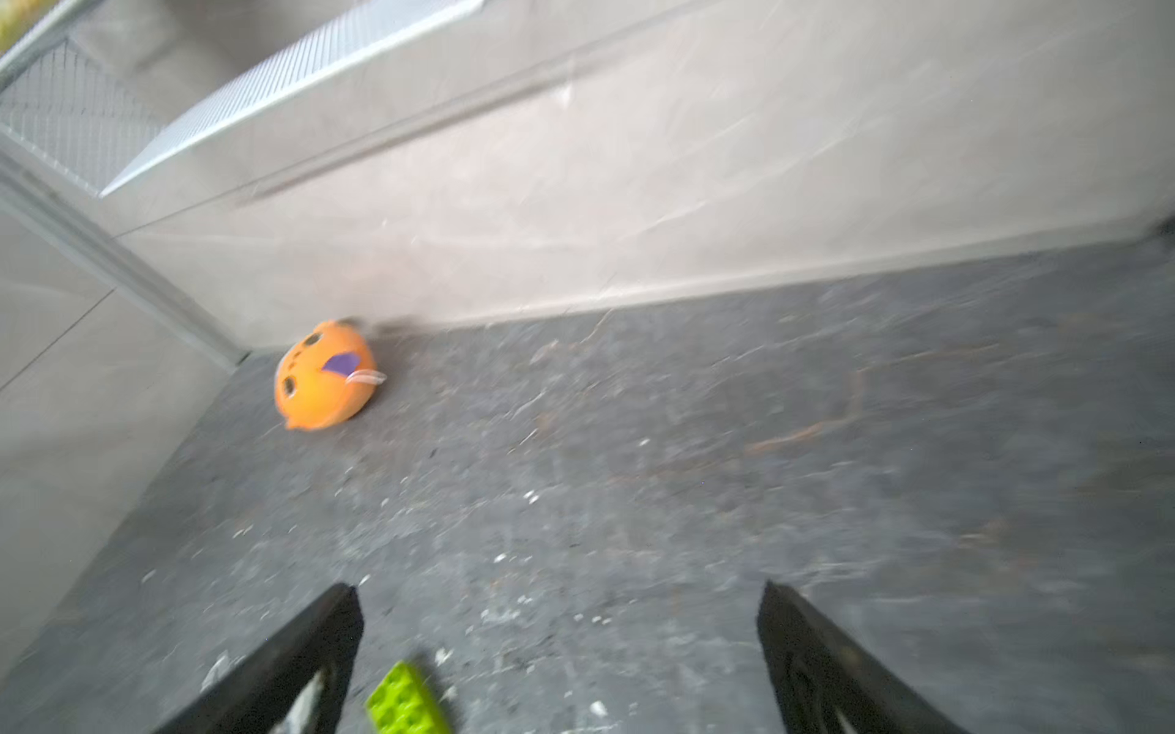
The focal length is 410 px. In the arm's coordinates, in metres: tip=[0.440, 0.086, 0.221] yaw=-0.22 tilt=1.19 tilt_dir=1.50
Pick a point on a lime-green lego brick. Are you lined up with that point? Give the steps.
Lime-green lego brick: at (401, 707)
Where the gripper would land if lowered vertically: (693, 688)
Error right in the picture ≈ -0.194 m
Error up in the picture ≈ -0.008 m
Picture right, in the arm's axes = (cos(yaw), sin(yaw)) = (cos(-0.22), sin(-0.22)) = (0.976, -0.218)
Picture up, in the arm's axes = (-sin(yaw), cos(yaw)) = (0.218, 0.976)
Move = error right * picture right + error up * picture up = -0.194 * (0.976, -0.218) + (-0.008) * (0.218, 0.976) = (-0.191, 0.034) m
New position = tip + move = (0.440, 0.086) + (-0.191, 0.034) = (0.249, 0.120) m
Distance to move = sqrt((-0.191)^2 + 0.034^2) = 0.194 m
Lined up (within 0.02 m)? 0.194 >= 0.02, so no
